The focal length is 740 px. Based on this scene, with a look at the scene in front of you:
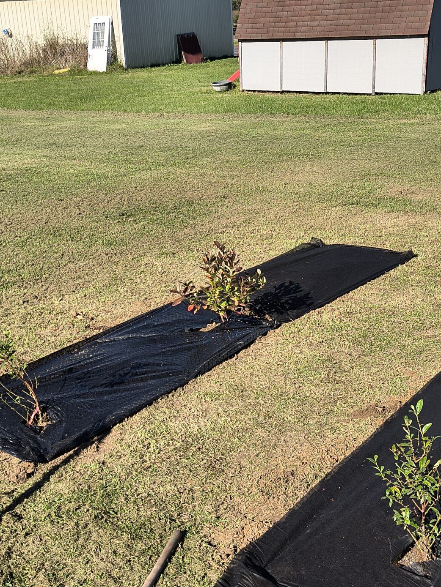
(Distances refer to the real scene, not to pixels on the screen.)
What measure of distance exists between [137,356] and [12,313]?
1531 millimetres

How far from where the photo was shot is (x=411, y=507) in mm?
3476

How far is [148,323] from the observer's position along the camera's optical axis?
5736 mm

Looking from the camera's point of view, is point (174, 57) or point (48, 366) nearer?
point (48, 366)

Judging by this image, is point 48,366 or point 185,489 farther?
point 48,366

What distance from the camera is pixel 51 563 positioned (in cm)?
338

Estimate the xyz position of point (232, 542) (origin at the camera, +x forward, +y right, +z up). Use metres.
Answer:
(3.39, 0.06, -1.14)

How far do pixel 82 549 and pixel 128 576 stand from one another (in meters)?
0.31

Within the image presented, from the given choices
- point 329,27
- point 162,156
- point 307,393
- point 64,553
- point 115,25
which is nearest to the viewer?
point 64,553

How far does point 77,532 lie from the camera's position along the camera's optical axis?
356 cm

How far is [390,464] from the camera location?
12.4ft

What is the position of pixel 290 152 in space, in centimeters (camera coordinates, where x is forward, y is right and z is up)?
(1259, 120, 240)

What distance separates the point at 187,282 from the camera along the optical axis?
19.3 ft

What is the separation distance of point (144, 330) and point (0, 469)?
175 cm

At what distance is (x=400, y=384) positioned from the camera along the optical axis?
185 inches

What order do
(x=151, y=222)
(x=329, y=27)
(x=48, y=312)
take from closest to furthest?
(x=48, y=312)
(x=151, y=222)
(x=329, y=27)

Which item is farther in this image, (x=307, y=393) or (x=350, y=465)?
(x=307, y=393)

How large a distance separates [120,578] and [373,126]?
42.6ft

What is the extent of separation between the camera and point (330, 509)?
11.5 feet

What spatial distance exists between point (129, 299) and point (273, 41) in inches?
587

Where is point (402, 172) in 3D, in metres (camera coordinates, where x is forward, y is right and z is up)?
(10.68, 2.65, 1.77)

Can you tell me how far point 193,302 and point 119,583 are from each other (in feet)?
8.83

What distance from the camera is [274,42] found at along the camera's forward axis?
64.0ft
